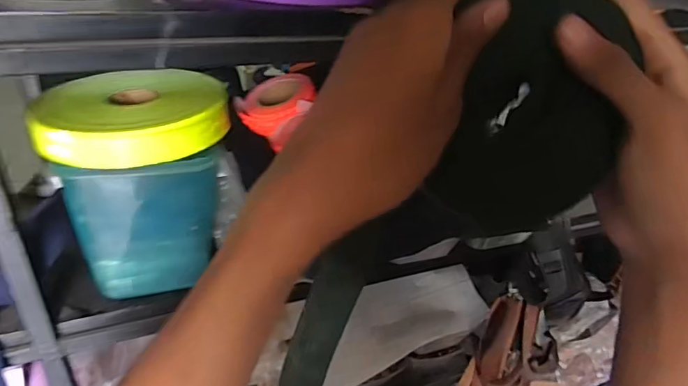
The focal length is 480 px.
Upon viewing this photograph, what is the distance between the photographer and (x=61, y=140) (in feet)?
1.196

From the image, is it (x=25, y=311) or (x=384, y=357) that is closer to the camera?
(x=25, y=311)

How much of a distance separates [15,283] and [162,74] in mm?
218

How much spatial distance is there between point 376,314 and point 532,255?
227 millimetres

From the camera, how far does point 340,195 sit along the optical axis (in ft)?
0.590

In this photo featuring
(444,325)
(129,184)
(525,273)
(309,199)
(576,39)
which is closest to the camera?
(309,199)

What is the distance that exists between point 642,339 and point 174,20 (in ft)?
1.135

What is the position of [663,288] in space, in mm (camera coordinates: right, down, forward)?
(158, 47, 239)

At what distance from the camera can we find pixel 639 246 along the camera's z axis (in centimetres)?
24.2

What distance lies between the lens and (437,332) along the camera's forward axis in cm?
67.8

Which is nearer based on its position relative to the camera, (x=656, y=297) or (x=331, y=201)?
(x=331, y=201)

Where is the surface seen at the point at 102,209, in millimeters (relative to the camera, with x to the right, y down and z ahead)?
(-202, 14, 406)

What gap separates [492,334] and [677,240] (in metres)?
0.520

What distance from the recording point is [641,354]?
0.259 m

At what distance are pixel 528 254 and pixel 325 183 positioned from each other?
491 millimetres

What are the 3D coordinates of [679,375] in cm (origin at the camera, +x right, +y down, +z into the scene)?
(17.1, 9.3, 24.7)

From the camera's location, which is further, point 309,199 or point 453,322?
point 453,322

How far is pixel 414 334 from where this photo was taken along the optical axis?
681 mm

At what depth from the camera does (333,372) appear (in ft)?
2.126

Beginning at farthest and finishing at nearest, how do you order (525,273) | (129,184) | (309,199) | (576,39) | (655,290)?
(525,273), (129,184), (655,290), (576,39), (309,199)

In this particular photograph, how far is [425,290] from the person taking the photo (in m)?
0.699

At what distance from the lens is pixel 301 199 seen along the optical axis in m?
0.178

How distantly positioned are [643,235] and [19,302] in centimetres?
45.2
